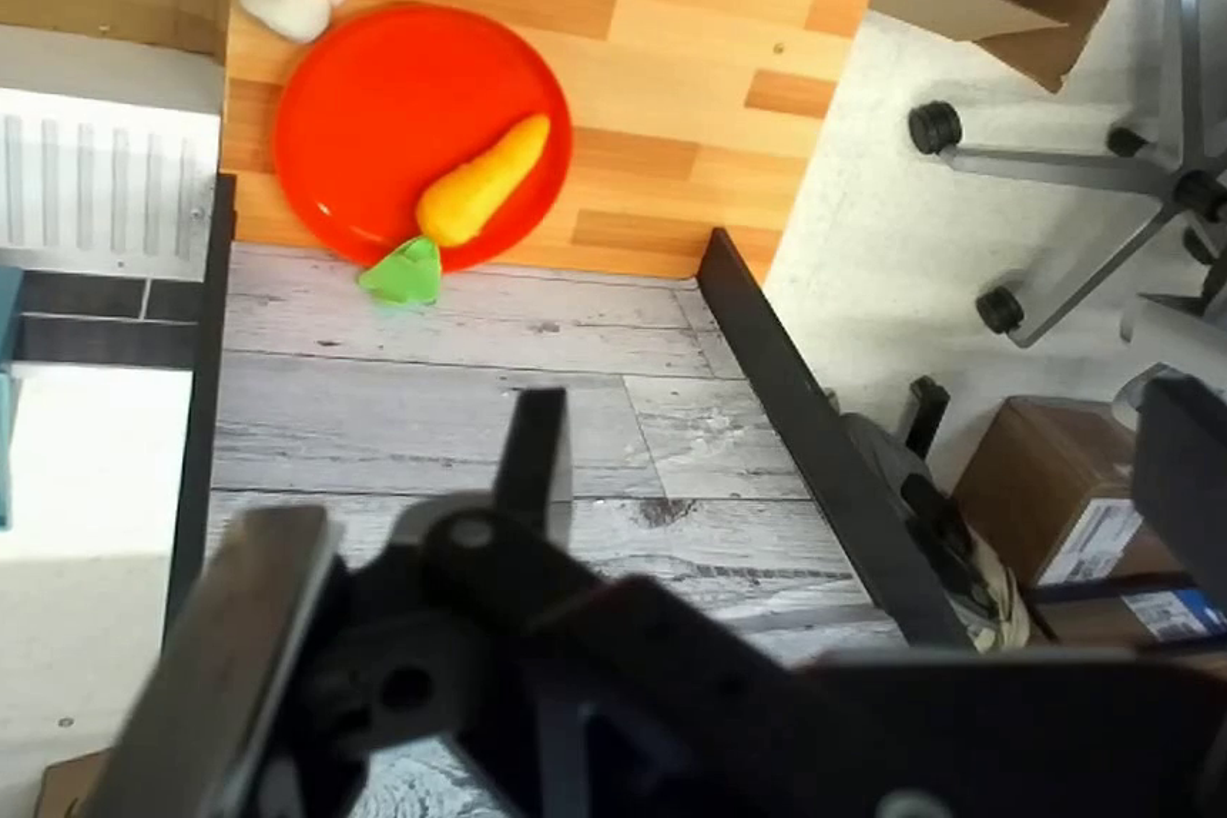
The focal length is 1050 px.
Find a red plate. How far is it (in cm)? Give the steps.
Position in the image: (381, 100)
Endpoints: (270, 127), (574, 145)
Apparent span = sqrt((574 - 270)^2 + (145 - 127)^2) = 305 px
Physical span: about 18.5 cm
Depth = focal length * physical span / apparent span = 1050 * 18.5 / 305 = 63.7 cm
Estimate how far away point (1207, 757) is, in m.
0.08
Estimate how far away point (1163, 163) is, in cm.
137.3
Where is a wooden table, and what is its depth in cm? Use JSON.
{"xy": [694, 49], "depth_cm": 68.5}
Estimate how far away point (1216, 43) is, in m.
1.42
